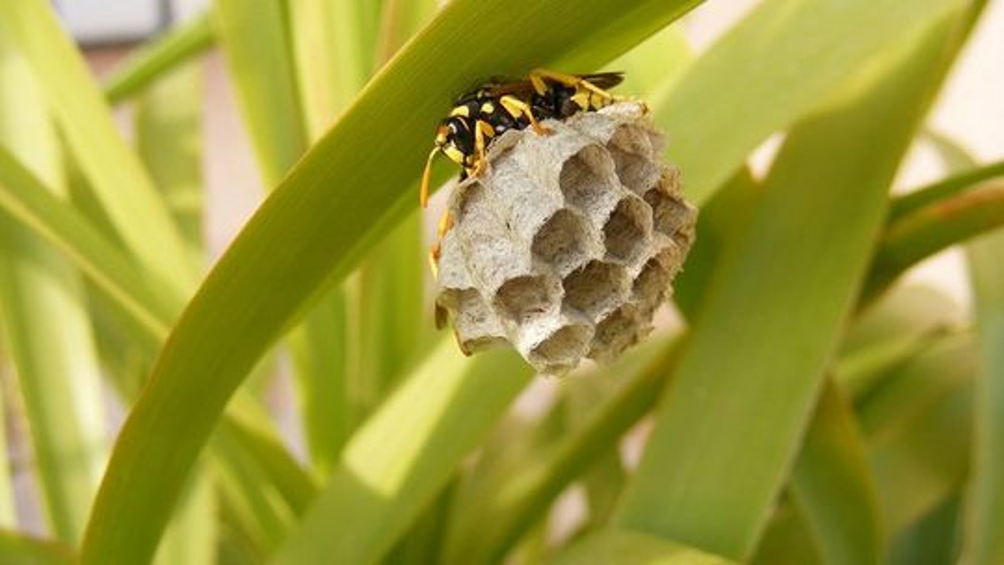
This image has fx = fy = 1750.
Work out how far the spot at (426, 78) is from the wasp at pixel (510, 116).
0.8cm
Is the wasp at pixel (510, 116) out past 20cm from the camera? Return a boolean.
False
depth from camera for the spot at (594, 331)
15.0cm
